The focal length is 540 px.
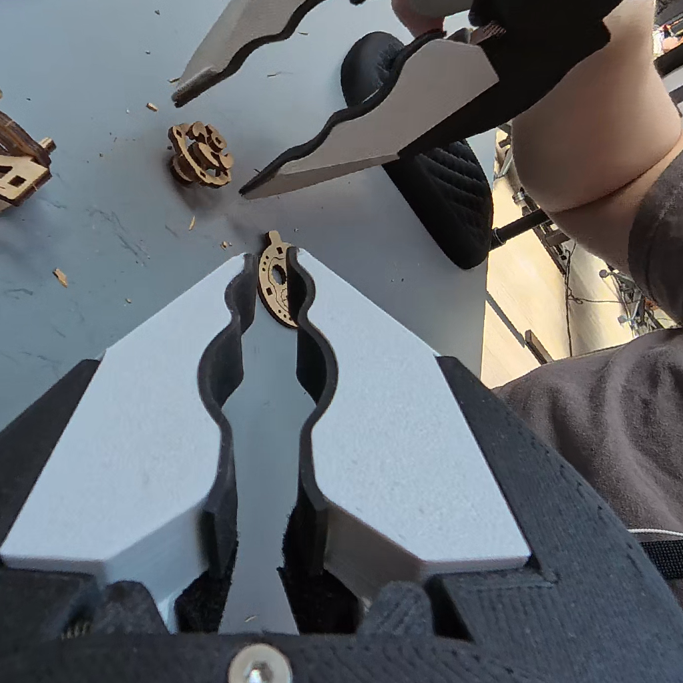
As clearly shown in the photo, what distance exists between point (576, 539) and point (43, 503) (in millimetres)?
68

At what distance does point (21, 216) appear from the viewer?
0.505ft

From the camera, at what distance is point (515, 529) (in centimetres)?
7.2

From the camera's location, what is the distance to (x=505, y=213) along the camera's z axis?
2935 mm

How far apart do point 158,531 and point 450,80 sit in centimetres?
17.4

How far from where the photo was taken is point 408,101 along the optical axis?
0.19 meters

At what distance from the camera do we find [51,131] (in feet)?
0.56

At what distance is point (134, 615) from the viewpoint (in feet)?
0.19

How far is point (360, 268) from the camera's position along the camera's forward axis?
0.31m

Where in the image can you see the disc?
(277, 281)

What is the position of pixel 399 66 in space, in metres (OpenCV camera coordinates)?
(0.019, -0.095, 0.182)

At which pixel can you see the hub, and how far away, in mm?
(201, 152), 208 mm

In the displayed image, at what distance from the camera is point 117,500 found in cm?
7.0

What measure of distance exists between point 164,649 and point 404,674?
0.076ft

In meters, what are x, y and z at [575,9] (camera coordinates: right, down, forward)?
(0.071, -0.104, 0.170)
